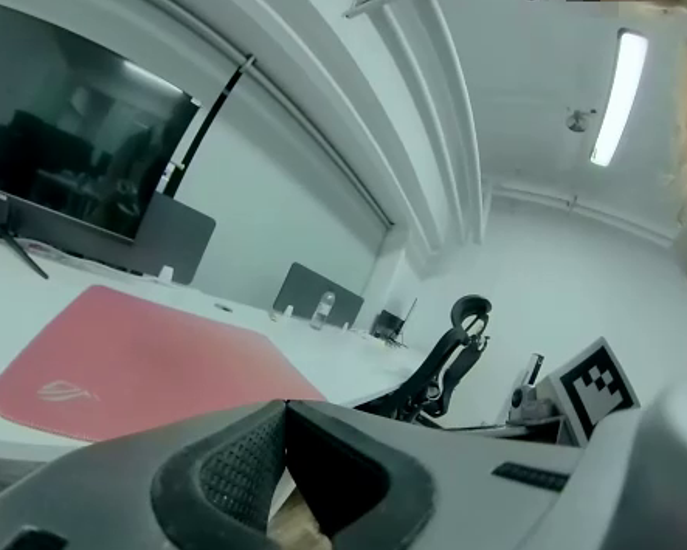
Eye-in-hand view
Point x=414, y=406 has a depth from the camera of 36.2 in.
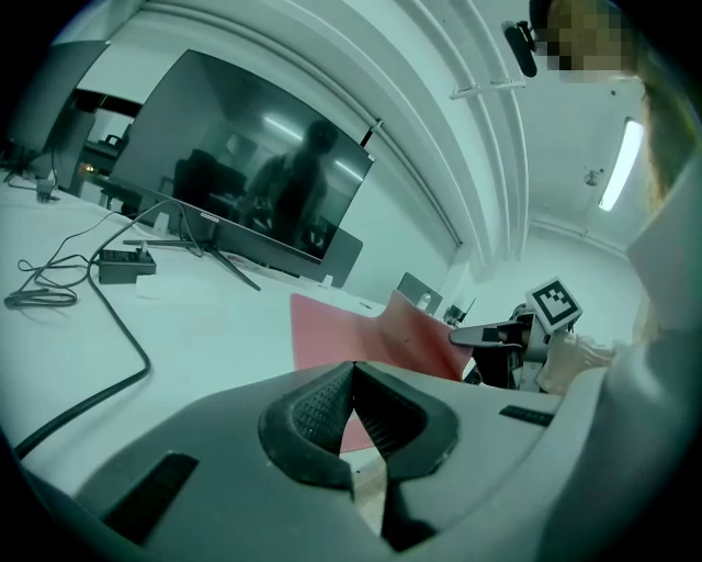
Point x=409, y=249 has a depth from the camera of 54.7 in.
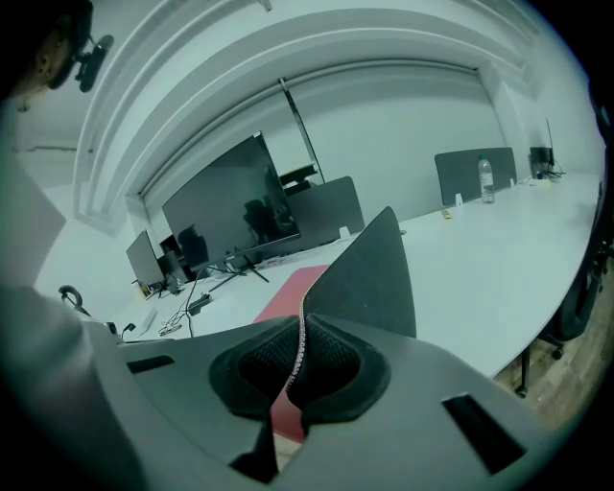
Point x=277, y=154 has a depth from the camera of 31.7 in.
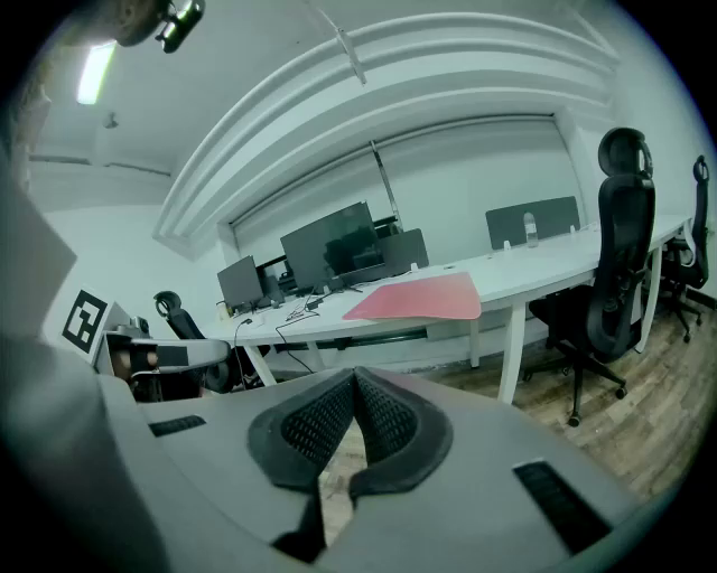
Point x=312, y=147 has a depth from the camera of 42.4 in.
